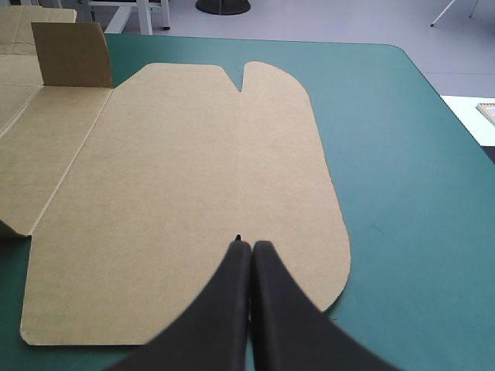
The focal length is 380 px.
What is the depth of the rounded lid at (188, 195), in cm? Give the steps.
Physical span ≈ 29.0 cm
Endpoints: (39, 223), (328, 170)
Span in the image = √((328 − 39)² + (223 − 170)²) = 294 px
Depth = focal length × physical span ÷ span in the image = 380 × 29.0 ÷ 294 = 37.5 cm
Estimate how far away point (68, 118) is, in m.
0.472
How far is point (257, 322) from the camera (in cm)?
9.4
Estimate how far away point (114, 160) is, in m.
0.417
